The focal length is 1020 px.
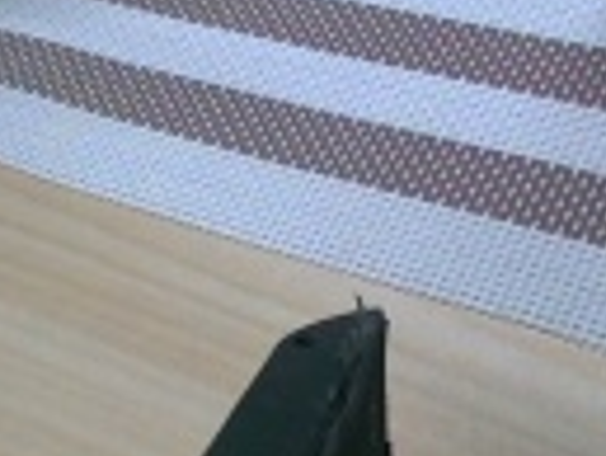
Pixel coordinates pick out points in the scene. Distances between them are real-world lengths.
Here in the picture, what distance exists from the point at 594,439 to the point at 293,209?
61 mm

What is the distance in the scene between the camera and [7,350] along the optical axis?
170 mm

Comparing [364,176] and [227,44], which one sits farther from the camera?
[227,44]

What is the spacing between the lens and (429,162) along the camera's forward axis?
158mm

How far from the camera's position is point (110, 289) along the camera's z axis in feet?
0.553

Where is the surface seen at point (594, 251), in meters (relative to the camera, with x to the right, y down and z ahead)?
(0.041, 0.003, 0.139)

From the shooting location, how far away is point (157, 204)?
174mm

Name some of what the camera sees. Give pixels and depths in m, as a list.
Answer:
- striped placemat (476, 58): 0.165 m

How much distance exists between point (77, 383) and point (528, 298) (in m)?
0.069

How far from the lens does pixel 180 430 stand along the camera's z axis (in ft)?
0.490

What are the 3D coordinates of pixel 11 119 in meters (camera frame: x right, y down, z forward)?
(-0.050, -0.018, 0.198)

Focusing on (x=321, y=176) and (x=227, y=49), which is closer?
(x=321, y=176)

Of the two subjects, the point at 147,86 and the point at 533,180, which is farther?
the point at 147,86

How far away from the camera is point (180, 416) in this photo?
151 millimetres

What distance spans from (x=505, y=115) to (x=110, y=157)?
0.068 metres

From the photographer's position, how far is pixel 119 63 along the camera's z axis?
0.196m

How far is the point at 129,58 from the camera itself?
0.641 feet
